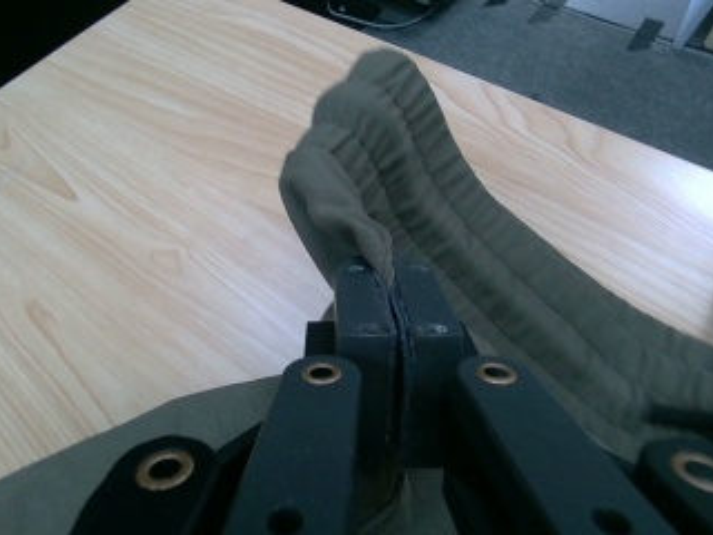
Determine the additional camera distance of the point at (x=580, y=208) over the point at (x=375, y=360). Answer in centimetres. 15.1 cm
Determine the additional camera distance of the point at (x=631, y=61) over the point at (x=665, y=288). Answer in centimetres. 98.1 cm
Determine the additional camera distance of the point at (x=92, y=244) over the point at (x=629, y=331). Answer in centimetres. 5.2 cm
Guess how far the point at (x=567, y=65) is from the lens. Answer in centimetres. 119.9 cm
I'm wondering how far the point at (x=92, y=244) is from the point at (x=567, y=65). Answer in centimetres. 125.3 cm
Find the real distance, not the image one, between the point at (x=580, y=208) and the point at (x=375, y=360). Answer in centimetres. 18.8 cm
